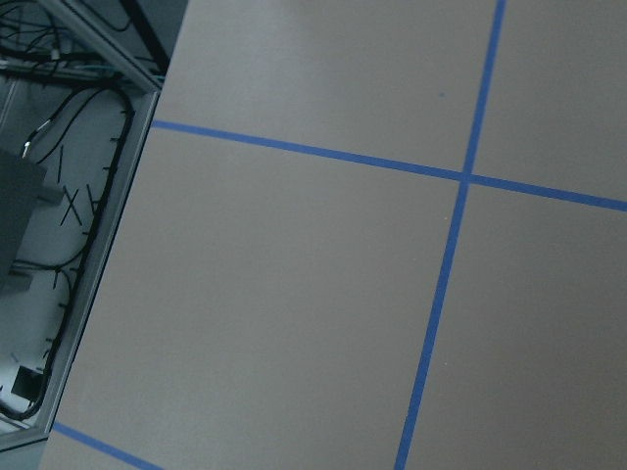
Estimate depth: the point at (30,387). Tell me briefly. Maybe 1.43 m.
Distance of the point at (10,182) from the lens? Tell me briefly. Depth: 1.32 m.
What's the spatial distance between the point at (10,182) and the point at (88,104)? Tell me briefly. Roughly 0.41 m.
